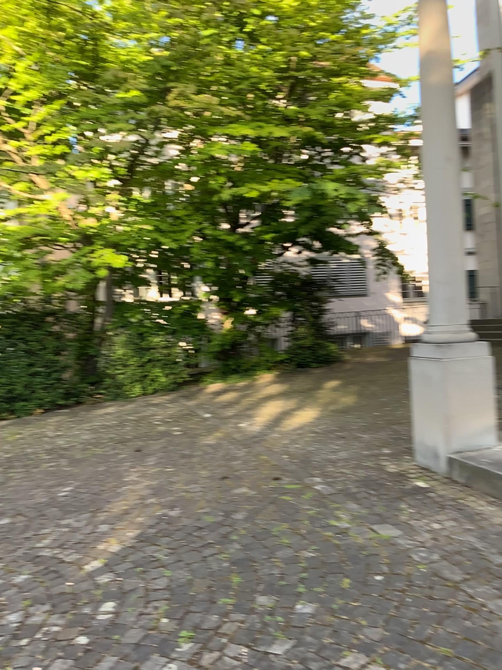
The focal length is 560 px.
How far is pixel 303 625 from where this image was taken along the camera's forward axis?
2195 millimetres

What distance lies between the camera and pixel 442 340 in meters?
4.01

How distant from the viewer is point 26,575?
115 inches

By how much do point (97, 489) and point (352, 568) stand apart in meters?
2.46

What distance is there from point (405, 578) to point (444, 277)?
2.23m

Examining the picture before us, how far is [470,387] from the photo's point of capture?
3941mm

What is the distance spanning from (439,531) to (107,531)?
6.38 feet

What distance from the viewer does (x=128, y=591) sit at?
2605 millimetres

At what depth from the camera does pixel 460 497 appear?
341 centimetres

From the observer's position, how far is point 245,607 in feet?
7.75

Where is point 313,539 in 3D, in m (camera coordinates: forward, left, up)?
(2.97, -0.34, -1.13)

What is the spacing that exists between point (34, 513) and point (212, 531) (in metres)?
1.60

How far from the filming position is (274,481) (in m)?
4.03

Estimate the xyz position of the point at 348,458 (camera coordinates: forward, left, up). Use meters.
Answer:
(4.46, -0.78, -1.04)

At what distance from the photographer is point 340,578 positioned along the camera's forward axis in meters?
2.52

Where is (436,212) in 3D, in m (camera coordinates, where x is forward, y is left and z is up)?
(3.99, -1.34, 0.83)
